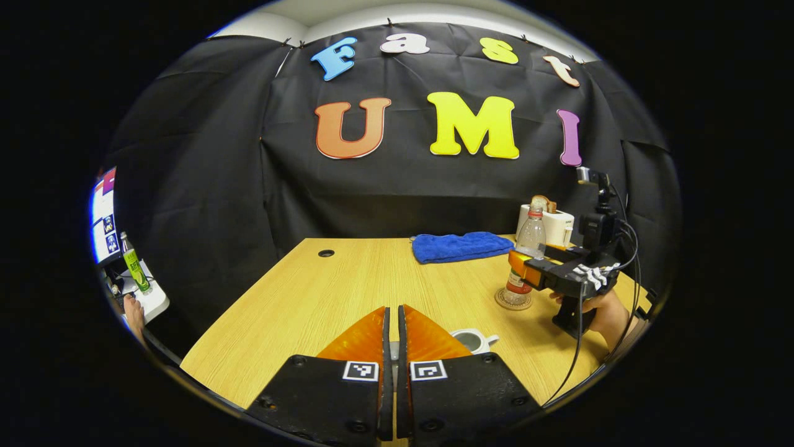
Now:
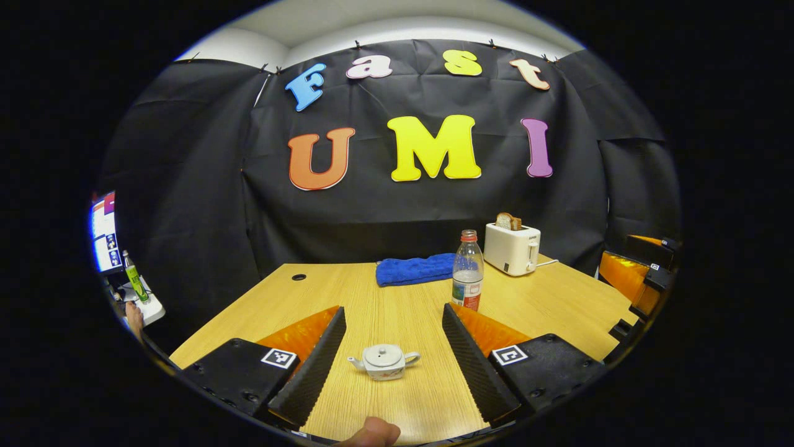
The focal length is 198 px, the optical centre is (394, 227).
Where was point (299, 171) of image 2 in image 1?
[327, 138]
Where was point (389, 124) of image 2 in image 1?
[429, 97]
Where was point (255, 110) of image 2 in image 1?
[276, 80]
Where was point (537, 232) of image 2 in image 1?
[571, 217]
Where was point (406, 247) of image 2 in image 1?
[441, 224]
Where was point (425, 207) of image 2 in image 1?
[464, 184]
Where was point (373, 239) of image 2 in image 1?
[407, 214]
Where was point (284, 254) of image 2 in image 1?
[304, 227]
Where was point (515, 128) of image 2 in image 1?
[550, 117]
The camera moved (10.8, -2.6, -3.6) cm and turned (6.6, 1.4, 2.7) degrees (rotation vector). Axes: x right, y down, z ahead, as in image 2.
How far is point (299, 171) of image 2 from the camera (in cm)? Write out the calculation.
Same point in image 1: (327, 138)
Lens distortion: too large to triangulate
Depth ≈ 72.5 cm
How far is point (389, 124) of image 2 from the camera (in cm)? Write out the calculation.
Same point in image 1: (429, 97)
Lens distortion: too large to triangulate
Depth ≈ 67.2 cm
